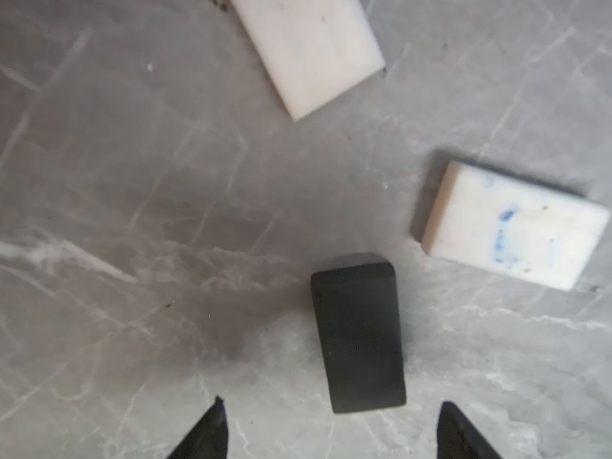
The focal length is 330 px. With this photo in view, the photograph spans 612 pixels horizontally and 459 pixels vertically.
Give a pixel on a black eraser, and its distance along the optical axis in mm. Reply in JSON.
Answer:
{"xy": [356, 336], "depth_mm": 97}

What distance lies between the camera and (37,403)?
125 mm

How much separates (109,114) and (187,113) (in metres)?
0.020

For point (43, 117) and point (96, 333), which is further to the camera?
point (96, 333)

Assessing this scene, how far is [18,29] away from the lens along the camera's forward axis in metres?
0.087

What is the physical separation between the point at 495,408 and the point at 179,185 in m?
0.129

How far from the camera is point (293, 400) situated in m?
0.118

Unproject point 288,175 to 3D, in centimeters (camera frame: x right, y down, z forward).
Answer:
(-0.4, -1.4, 9.3)

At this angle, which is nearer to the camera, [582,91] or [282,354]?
[582,91]

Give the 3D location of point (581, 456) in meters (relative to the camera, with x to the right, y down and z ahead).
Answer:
(0.109, 0.084, 0.119)

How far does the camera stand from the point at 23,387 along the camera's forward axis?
0.403 ft

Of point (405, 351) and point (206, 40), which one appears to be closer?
point (206, 40)

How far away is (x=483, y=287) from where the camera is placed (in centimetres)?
9.9

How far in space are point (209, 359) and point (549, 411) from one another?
4.92 inches

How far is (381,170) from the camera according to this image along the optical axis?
0.090m

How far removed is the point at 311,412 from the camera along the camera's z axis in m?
0.119

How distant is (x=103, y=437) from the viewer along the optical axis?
0.422ft

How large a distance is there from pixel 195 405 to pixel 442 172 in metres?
0.112
